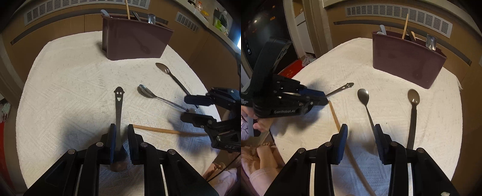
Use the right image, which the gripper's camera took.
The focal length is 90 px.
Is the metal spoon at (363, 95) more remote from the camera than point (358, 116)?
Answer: yes
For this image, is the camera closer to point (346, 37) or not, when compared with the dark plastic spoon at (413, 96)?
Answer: no
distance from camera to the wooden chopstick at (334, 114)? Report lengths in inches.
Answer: 6.9 inches
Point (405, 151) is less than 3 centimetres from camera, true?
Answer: no
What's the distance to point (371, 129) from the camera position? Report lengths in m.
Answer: 0.154 metres
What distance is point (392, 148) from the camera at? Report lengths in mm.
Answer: 69 millimetres
